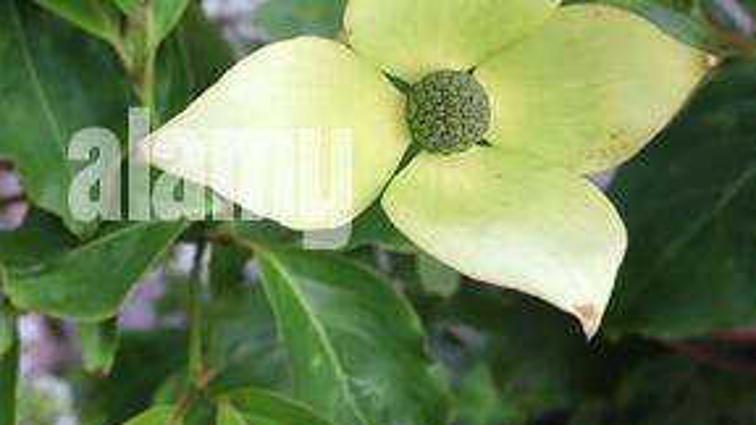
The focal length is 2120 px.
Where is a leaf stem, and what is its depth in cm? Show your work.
Location: (195, 316)
Opposite edges: (195, 386), (198, 242)
Apparent span = √((198 - 195)² + (386 - 242)²) = 144 px
Actual span ≈ 2.8 cm
Depth = focal length · actual span / apparent span = 2120 · 2.8 / 144 = 41.2 cm
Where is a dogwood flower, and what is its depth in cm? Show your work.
Location: (455, 116)
Opposite edges: (140, 148), (681, 106)
Apparent span = √((681 - 140)² + (148 - 106)²) = 543 px
Actual span ≈ 8.2 cm
Depth = focal length · actual span / apparent span = 2120 · 8.2 / 543 = 32.0 cm
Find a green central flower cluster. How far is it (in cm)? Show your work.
Location: (447, 111)
Opposite edges: (437, 153), (460, 72)
Apparent span = √((460 - 437)² + (153 - 72)²) = 84 px
Actual span ≈ 1.3 cm
Depth = focal length · actual span / apparent span = 2120 · 1.3 / 84 = 32.8 cm
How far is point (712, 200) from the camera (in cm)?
43.0
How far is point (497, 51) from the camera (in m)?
0.328
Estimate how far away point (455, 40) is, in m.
0.326
